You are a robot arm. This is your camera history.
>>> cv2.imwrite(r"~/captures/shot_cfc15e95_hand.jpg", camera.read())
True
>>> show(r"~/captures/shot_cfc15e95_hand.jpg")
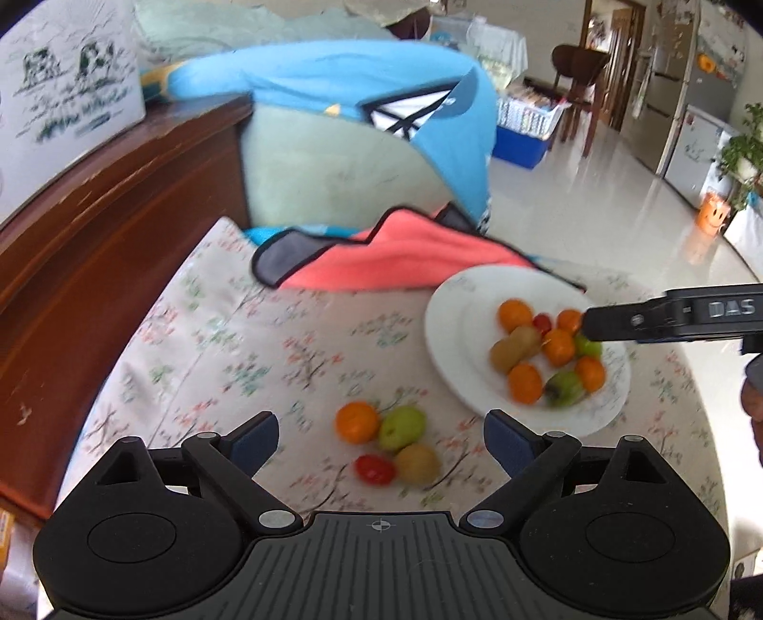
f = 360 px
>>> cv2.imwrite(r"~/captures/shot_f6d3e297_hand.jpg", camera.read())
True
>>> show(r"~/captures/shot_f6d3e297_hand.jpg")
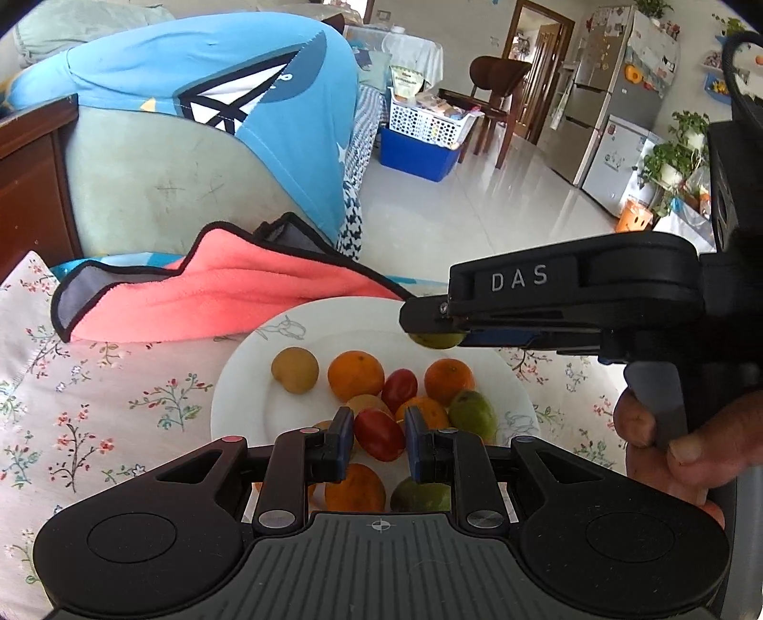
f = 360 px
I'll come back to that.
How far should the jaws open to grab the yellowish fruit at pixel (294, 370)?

approximately 2.9 cm

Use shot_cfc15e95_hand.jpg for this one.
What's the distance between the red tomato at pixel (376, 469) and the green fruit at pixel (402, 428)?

approximately 3.2 cm

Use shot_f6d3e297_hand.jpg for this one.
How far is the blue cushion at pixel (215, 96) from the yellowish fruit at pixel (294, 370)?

approximately 23.5 cm

